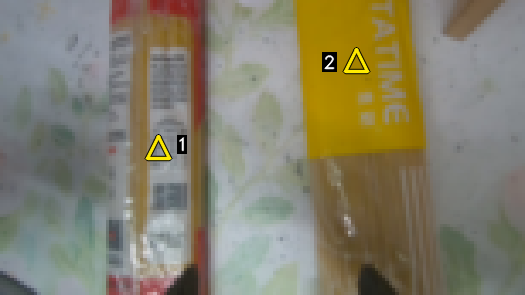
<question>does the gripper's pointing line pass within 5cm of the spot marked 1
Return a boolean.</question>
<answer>False</answer>
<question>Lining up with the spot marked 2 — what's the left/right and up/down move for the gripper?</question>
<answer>The horizontal and vertical correction to target the spot marked 2 is 5.4cm to the right and 7.1cm up.</answer>
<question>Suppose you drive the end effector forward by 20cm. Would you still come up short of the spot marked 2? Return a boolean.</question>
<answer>False</answer>
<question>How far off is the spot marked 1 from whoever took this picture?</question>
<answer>The distance between the lens and the spot marked 1 is 18.1cm.</answer>
